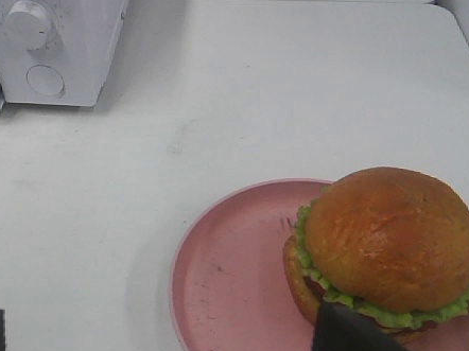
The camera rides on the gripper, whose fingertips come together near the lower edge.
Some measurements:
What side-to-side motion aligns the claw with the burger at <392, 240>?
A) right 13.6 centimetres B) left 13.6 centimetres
A
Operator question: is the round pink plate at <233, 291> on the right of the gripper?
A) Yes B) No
A
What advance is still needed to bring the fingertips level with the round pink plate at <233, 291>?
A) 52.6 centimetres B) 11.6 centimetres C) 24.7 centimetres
C
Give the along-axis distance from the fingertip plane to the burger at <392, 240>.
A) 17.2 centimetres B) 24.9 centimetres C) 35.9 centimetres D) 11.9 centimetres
A
